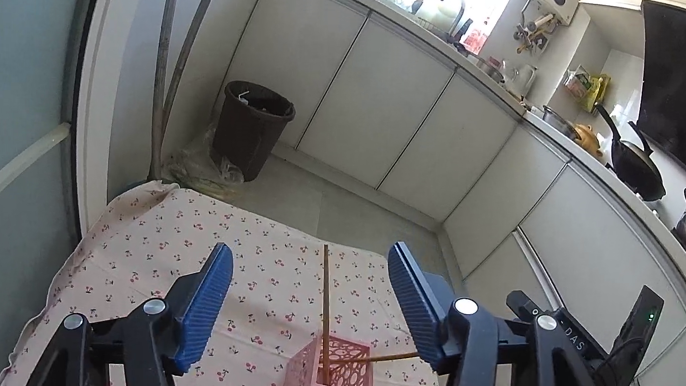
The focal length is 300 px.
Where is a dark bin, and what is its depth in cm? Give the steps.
Location: (248, 131)
Opposite edges: (221, 111), (274, 145)
Apparent span = √((274 − 221)² + (145 − 111)²) = 63 px
Physical span ≈ 21.3 cm
Depth = focal length × physical span / apparent span = 300 × 21.3 / 63 = 101.4 cm
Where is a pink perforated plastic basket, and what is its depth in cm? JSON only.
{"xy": [350, 379], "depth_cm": 29.8}
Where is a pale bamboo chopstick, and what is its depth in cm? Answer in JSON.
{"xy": [326, 342], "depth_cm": 30.2}
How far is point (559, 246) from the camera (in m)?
0.665
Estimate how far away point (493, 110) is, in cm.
107.3
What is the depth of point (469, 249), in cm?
109.7
